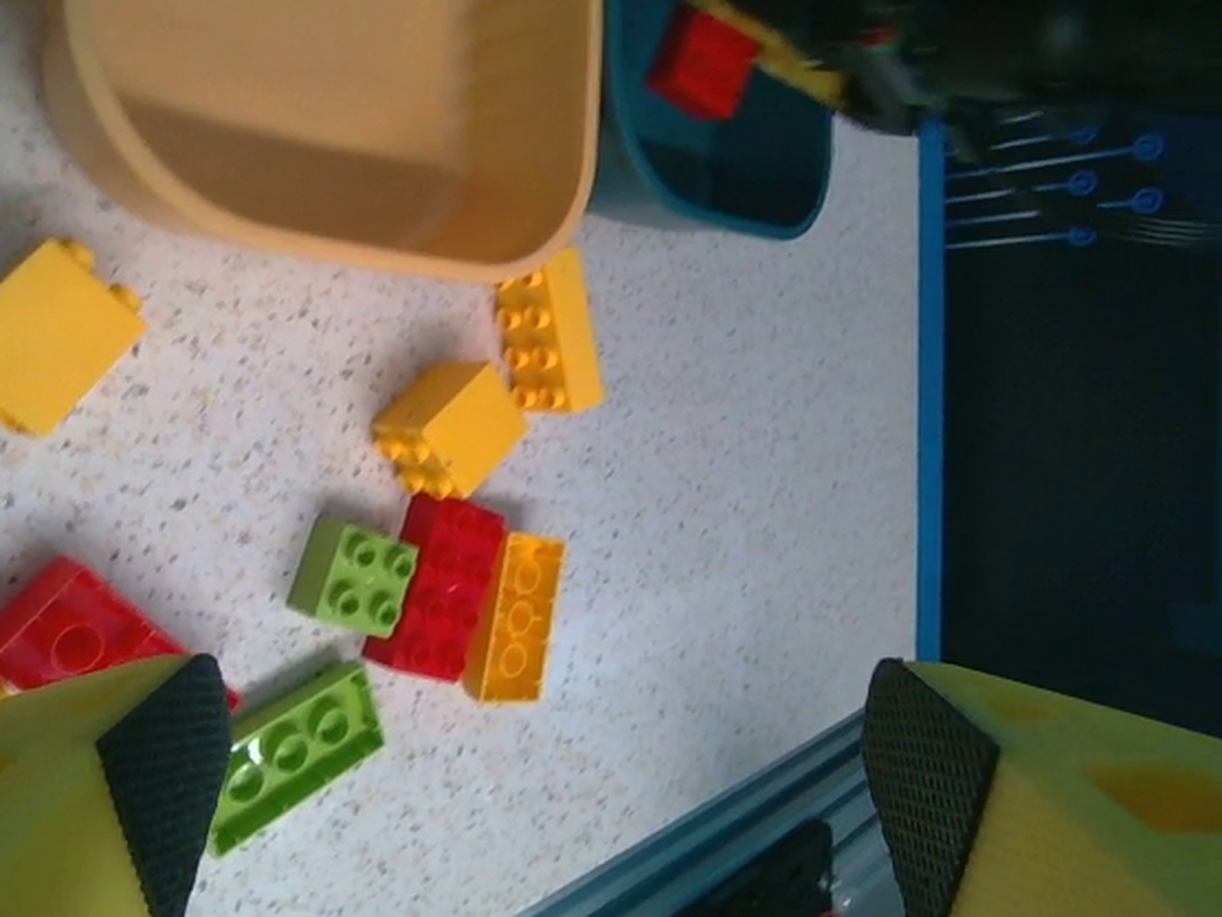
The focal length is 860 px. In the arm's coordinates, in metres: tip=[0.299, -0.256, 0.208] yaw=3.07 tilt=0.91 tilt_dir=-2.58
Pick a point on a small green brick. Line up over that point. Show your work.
Small green brick: pixel (354, 570)
Going straight down, the gripper lands at: (30, 519)
Gap right in the image ~ 0.090 m
Gap up in the image ~ -0.023 m
Image right, in the arm's axes = (cos(yaw), sin(yaw)) = (cos(3.07), sin(3.07)) = (-0.997, 0.072)
Image up, in the arm's axes = (-sin(yaw), cos(yaw)) = (-0.072, -0.997)
Move = gap right * image right + gap up * image up = 0.090 * (-0.997, 0.072) + (-0.023) * (-0.072, -0.997) = (-0.088, 0.029) m
New position = tip + move = (0.299, -0.256) + (-0.088, 0.029) = (0.211, -0.227) m
Distance to move = sqrt((-0.088)**2 + 0.029**2) = 0.093 m
Lined up to begin with (within 0.02 m)? 0.093 >= 0.02, so no
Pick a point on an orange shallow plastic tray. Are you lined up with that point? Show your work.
Orange shallow plastic tray: pixel (330, 60)
Going straight down, the gripper lands at: (30, 519)
Gap right in the image ~ 0.087 m
Gap up in the image ~ 0.149 m
Image right, in the arm's axes = (cos(yaw), sin(yaw)) = (cos(3.07), sin(3.07)) = (-0.997, 0.072)
Image up, in the arm's axes = (-sin(yaw), cos(yaw)) = (-0.072, -0.997)
Move = gap right * image right + gap up * image up = 0.087 * (-0.997, 0.072) + 0.149 * (-0.072, -0.997) = (-0.097, -0.142) m
New position = tip + move = (0.299, -0.256) + (-0.097, -0.142) = (0.202, -0.398) m
Distance to move = sqrt((-0.097)**2 + (-0.142)**2) = 0.172 m
Lined up (within 0.02 m)? 0.172 >= 0.02, so no
